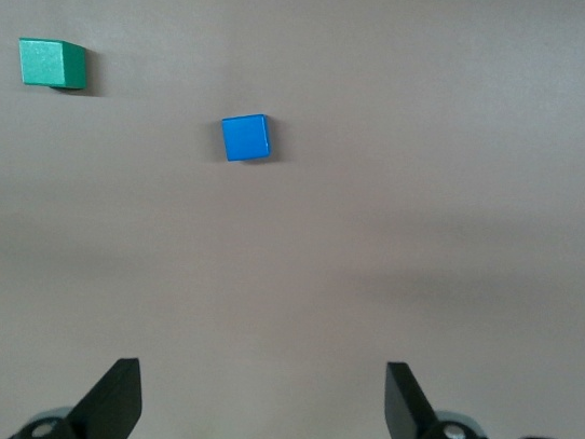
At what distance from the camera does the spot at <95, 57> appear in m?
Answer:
0.509
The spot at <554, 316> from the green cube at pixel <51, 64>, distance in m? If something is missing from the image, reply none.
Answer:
0.727
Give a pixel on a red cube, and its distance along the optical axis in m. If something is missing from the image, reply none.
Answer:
none
